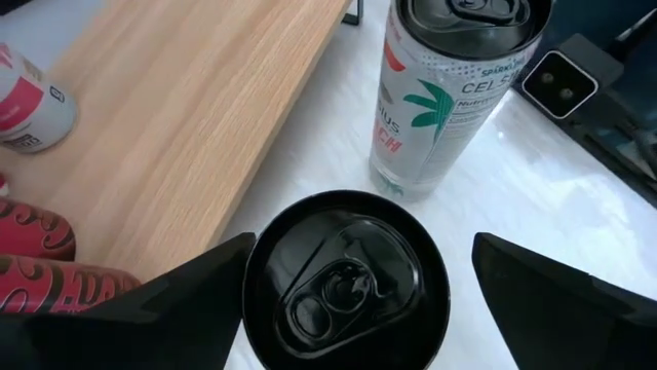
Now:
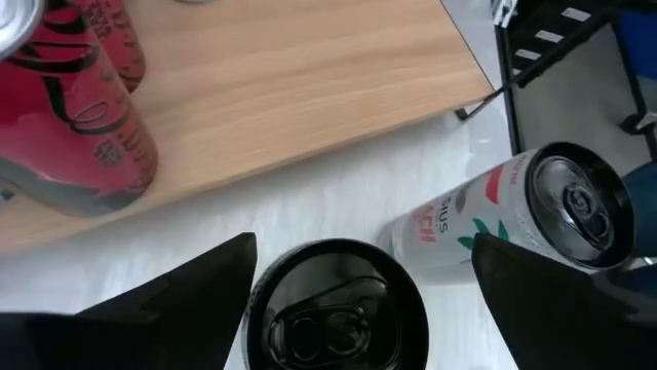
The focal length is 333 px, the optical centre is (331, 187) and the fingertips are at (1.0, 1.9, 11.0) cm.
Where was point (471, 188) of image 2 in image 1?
[383, 74]
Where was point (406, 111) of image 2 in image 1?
[298, 61]
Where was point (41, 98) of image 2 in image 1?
out of view
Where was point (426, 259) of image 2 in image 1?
[411, 164]
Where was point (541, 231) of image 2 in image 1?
[454, 57]
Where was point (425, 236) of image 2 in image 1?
[393, 147]
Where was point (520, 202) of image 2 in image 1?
[417, 49]
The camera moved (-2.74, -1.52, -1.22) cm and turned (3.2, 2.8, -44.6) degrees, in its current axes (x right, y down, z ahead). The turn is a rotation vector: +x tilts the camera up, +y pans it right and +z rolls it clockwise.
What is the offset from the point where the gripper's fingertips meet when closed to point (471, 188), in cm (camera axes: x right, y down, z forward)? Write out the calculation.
Match in image 1: (383, 74)
Lens distortion: small
Corrected for the turn = (383, 74) rotated by (-3.2, -2.8, 44.6) degrees = (423, 155)
Disparity in x = 423 - 471 = -48 px
Pixels from centre = 423 - 331 = 92 px
Depth = (focal length * move right - pixels from centre * move ahead) / disparity = (333 * (-2.74) - 92 * (-1.22)) / (-48) = (-912.42 - (-112.24)) / (-48) = -800.18 / (-48) = 16.7 cm
Right of the camera = (x - centre x) * depth / focal length = (471 - 331) * 16.7 / 333 = 7.0 cm
Down from the camera = (y - centre y) * depth / focal length = (188 - 187) * 16.7 / 333 = 0.1 cm
Offset = (right, down, depth) - fingertips = (7.0, 0.1, 16.7) - (1.0, 1.9, 11.0) = (6.0, -1.8, 5.7) cm
Between the fingers? no
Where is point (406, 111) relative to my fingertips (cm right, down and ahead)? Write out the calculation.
Match in image 1: (298, 61)
Lens distortion: small
Corrected for the turn = (298, 61) rotated by (-3.2, -2.8, 44.6) degrees = (373, 87)
Disparity in x = 373 - 406 = -33 px
Pixels from centre = 373 - 331 = 42 px
Depth = (focal length * move right - pixels from centre * move ahead) / disparity = (333 * (-2.74) - 42 * (-1.22)) / (-33) = (-912.42 - (-51.24)) / (-33) = -861.18 / (-33) = 26.1 cm
Right of the camera = (x - centre x) * depth / focal length = (406 - 331) * 26.1 / 333 = 5.9 cm
Down from the camera = (y - centre y) * depth / focal length = (111 - 187) * 26.1 / 333 = -6.0 cm
Offset = (right, down, depth) - fingertips = (5.9, -6.0, 26.1) - (1.0, 1.9, 11.0) = (4.9, -7.9, 15.1) cm
Between the fingers? no
